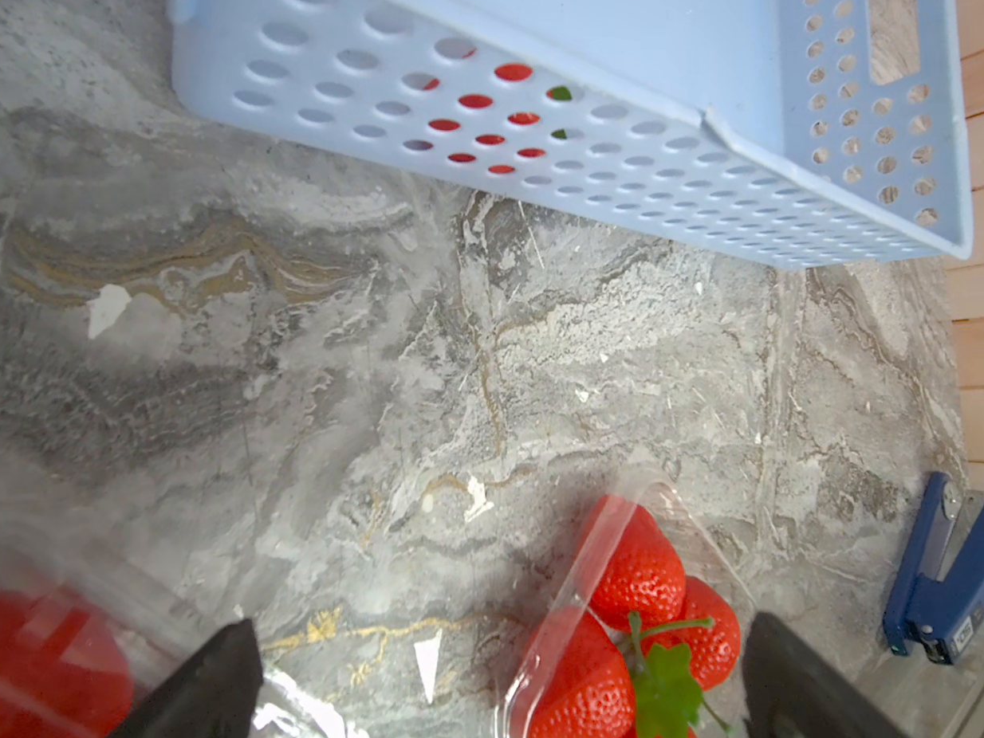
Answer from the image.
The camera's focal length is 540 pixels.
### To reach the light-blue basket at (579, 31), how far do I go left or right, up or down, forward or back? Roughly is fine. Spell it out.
right three centimetres, up nine centimetres and forward nineteen centimetres

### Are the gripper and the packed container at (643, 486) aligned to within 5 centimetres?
no

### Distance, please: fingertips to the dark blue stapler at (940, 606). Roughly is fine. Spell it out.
forty centimetres

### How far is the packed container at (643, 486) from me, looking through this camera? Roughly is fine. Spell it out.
twenty-three centimetres

